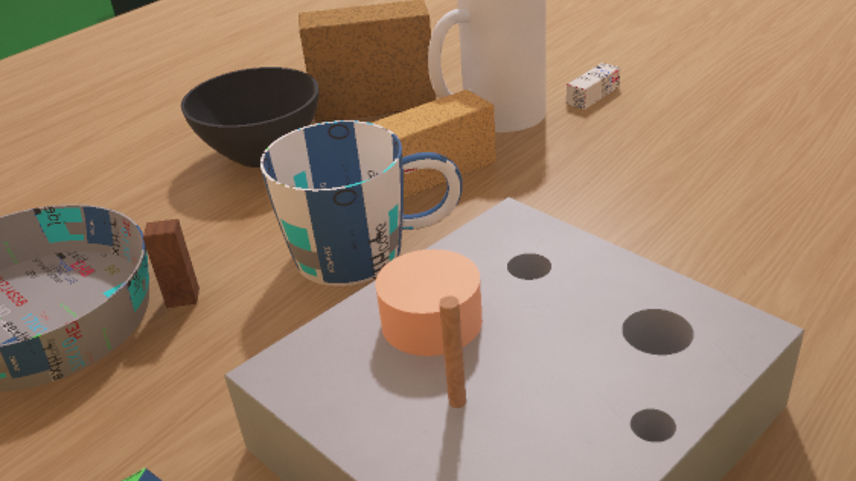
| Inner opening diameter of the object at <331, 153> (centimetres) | 8 |
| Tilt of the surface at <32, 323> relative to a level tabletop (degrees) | 0 |
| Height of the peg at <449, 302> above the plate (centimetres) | 6 |
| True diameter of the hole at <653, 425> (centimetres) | 2 |
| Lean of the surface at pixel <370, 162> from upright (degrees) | 5 |
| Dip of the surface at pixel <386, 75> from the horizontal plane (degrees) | 90 |
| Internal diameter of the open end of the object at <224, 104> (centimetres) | 10 |
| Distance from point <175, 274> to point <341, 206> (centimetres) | 11 |
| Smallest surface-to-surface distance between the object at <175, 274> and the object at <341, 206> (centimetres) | 5 |
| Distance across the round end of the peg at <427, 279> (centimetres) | 5 |
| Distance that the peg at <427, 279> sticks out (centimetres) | 3 |
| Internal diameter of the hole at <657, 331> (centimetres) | 3 |
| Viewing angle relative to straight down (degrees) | 55 |
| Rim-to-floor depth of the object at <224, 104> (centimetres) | 4 |
